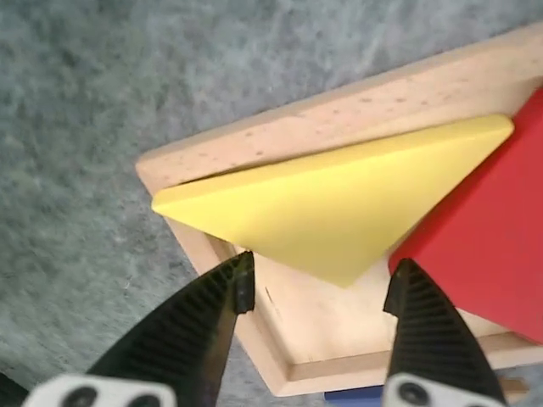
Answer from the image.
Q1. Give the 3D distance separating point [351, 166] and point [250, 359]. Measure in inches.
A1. 4.2

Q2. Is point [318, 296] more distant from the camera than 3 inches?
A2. Yes.

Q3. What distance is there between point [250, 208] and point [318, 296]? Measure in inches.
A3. 2.0

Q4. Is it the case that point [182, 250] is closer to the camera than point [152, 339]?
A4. No.

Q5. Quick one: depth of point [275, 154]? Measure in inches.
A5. 4.2

